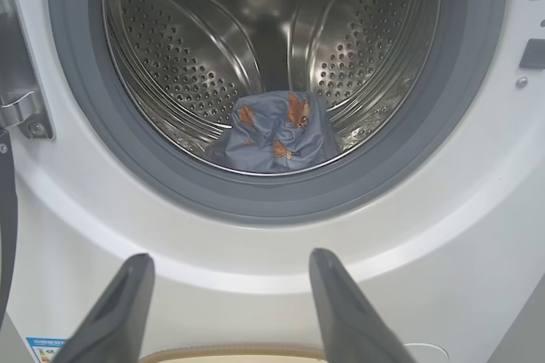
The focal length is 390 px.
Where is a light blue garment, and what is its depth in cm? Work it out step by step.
Position in the image: (280, 138)
Opposite edges: (224, 132), (333, 132)
Apparent size = 333 - 224 = 109 px
Real size ≈ 13.4 cm
Distance = focal length · real size / apparent size = 390 · 13.4 / 109 = 47.9 cm
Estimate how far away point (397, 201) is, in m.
0.36
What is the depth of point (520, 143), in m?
0.32
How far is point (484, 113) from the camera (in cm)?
30.7
